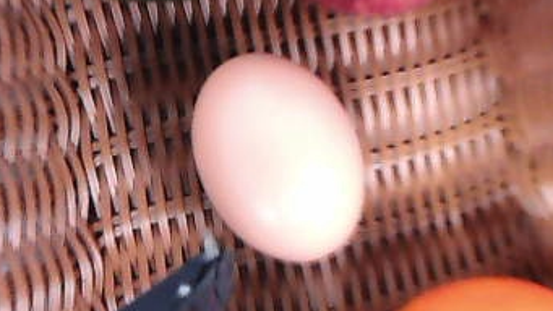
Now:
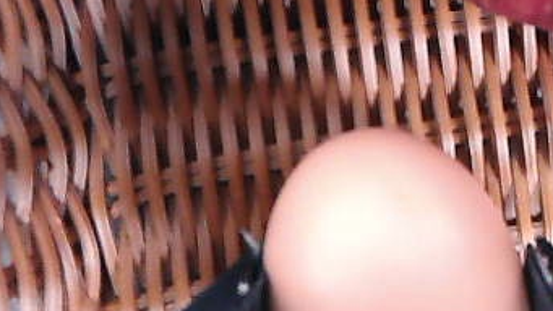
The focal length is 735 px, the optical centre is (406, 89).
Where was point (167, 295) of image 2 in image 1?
[132, 215]
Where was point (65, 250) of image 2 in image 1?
[65, 182]
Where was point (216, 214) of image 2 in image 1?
[164, 160]
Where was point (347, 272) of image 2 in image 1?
[244, 141]
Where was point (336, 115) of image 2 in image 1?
hidden
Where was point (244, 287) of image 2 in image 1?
on the gripper
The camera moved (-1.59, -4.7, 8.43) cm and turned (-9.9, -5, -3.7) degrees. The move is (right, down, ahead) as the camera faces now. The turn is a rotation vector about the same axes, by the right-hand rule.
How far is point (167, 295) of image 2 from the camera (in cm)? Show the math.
Same point in image 1: (132, 215)
Lens distortion: small
Without the rotation = (132, 215) rotated by (9.9, 5, 3.7) degrees = (203, 70)
Shift in y = 70 - 295 = -225 px
Pixels from centre = 70 - 89 = -19 px
Depth = (focal length * move down - pixels from centre * move ahead) / shift = (735 * (-4.7) - (-19) * 8.43) / (-225) = (-3454.5 - (-160.17)) / (-225) = -3294.33 / (-225) = 14.6 cm
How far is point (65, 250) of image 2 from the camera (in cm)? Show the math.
Same point in image 1: (65, 182)
Lens distortion: small
Without the rotation = (65, 182) rotated by (9.9, 5, 3.7) degrees = (140, 34)
Shift in y = 34 - 250 = -216 px
Pixels from centre = 34 - 89 = -55 px
Depth = (focal length * move down - pixels from centre * move ahead) / shift = (735 * (-4.7) - (-55) * 8.43) / (-216) = (-3454.5 - (-463.65)) / (-216) = -2990.85 / (-216) = 13.8 cm
